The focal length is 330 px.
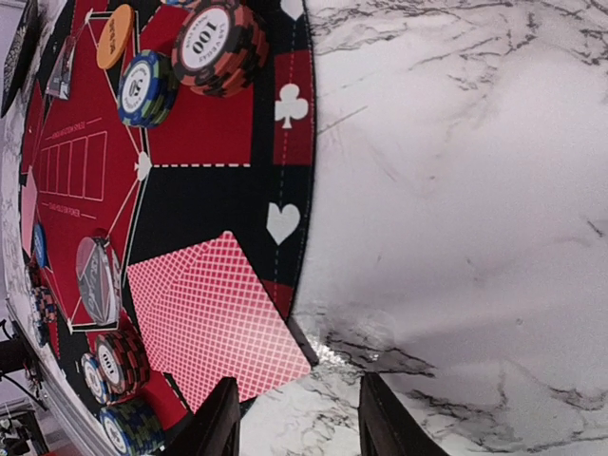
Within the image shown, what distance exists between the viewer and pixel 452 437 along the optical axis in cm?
8.6

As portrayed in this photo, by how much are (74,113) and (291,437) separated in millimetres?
277

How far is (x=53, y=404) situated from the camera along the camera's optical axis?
0.380 m

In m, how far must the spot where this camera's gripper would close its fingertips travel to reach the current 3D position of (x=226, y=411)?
0.026

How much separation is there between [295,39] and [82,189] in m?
0.193

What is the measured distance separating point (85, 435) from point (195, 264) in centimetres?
36.6

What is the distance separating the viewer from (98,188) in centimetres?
19.2

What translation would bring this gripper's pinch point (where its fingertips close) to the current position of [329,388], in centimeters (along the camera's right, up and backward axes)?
(1.1, -0.8, -1.6)

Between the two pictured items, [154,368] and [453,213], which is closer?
[453,213]

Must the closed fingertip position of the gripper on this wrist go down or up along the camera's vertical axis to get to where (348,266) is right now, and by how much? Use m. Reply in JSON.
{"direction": "up", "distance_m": 0.039}

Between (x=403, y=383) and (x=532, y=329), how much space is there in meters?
0.045

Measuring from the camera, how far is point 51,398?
379 mm

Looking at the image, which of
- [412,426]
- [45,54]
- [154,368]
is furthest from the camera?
[45,54]

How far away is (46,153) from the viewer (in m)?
0.267

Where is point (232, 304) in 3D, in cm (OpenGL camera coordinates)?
(-2.6, -3.2, -12.9)

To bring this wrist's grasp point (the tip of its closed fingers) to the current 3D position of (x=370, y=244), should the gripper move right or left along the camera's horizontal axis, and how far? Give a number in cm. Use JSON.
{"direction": "right", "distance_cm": 2.2}

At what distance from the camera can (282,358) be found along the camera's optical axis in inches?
4.60

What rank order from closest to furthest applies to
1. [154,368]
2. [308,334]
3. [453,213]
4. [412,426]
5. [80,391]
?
[412,426] < [453,213] < [308,334] < [154,368] < [80,391]

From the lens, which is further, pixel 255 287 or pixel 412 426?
pixel 255 287

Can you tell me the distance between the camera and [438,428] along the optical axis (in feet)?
0.290

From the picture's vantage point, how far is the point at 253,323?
12.3cm

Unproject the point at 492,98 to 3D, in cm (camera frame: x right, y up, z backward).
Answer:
(5.6, 3.6, -7.7)

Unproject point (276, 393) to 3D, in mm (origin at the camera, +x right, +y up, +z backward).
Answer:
(-8, -69, -123)

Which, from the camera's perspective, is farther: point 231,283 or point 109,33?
point 109,33

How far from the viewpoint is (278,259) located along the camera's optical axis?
0.116 meters

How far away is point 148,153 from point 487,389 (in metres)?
0.179

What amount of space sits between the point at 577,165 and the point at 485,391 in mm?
71
